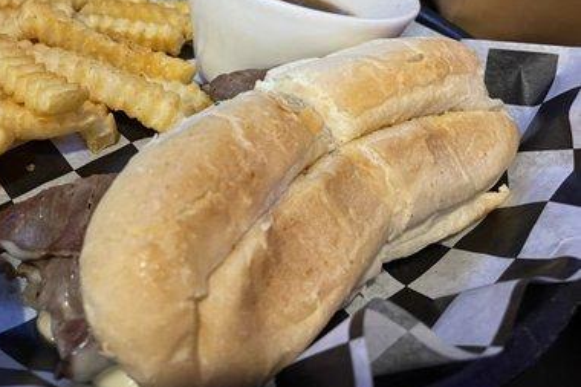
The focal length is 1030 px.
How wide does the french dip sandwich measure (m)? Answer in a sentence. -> The french dip sandwich is approximately 0.079 meters in width.
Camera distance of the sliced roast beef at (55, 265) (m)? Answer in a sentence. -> The z-distance from the camera to the sliced roast beef at (55, 265) is 0.342 meters.
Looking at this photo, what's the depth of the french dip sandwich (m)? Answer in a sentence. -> The z-distance from the camera to the french dip sandwich is 0.329 meters.
